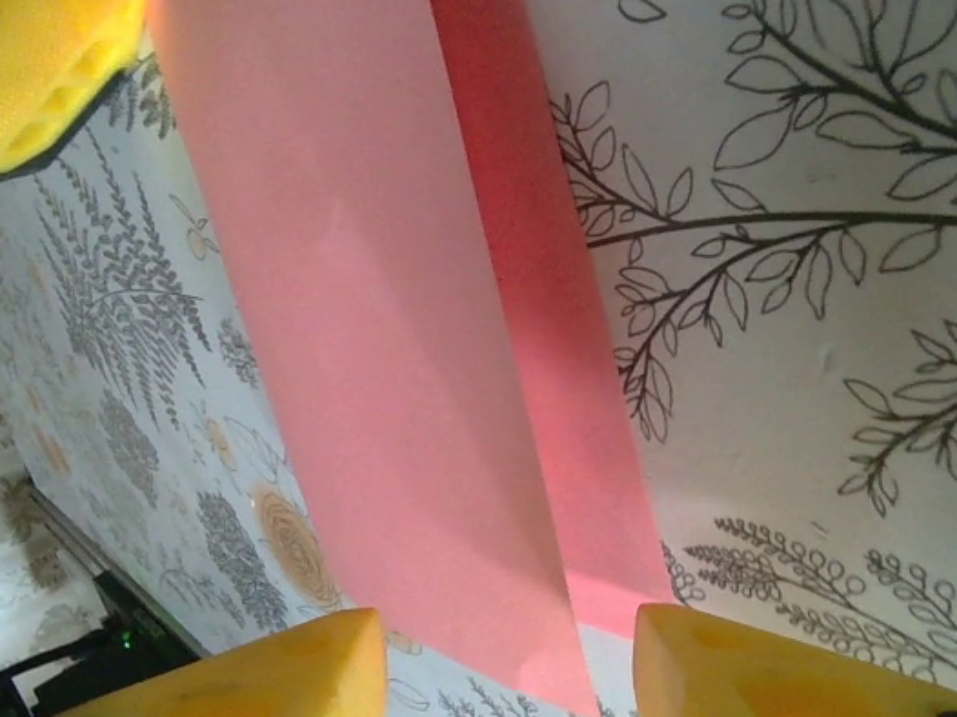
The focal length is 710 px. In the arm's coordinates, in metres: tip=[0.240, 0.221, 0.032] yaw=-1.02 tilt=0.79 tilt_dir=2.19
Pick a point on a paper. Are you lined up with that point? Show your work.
Paper: pixel (608, 534)
Where the gripper would land if it went straight down: (610, 556)
Offset right in the image ≈ -0.001 m
Offset up in the image ≈ 0.004 m
Image right, in the arm's axes = (cos(yaw), sin(yaw)) = (cos(-1.02), sin(-1.02)) = (0.523, -0.852)
Image up, in the arm's axes = (-sin(yaw), cos(yaw)) = (0.852, 0.523)
Move = offset right × image right + offset up × image up = -0.001 × (0.523, -0.852) + 0.004 × (0.852, 0.523) = (0.003, 0.003) m
New position = tip + move = (0.240, 0.221) + (0.003, 0.003) = (0.243, 0.224) m
Length of the move = √(0.003² + 0.003²) = 0.004 m
Lined up (within 0.02 m)? 0.004 < 0.02, so yes
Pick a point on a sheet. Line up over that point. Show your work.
Sheet: pixel (870, 313)
Where the gripper would land if it went straight down: (610, 556)
Offset right in the image ≈ 0.027 m
Offset up in the image ≈ 0.048 m
Image right, in the arm's axes = (cos(yaw), sin(yaw)) = (cos(-1.02), sin(-1.02)) = (0.523, -0.852)
Image up, in the arm's axes = (-sin(yaw), cos(yaw)) = (0.852, 0.523)
Move = offset right × image right + offset up × image up = 0.027 × (0.523, -0.852) + 0.048 × (0.852, 0.523) = (0.055, 0.002) m
New position = tip + move = (0.240, 0.221) + (0.055, 0.002) = (0.295, 0.223) m
Length of the move = √(0.055² + 0.002²) = 0.055 m
Lined up before moving (within 0.02 m)? 0.055 ≥ 0.02, so no
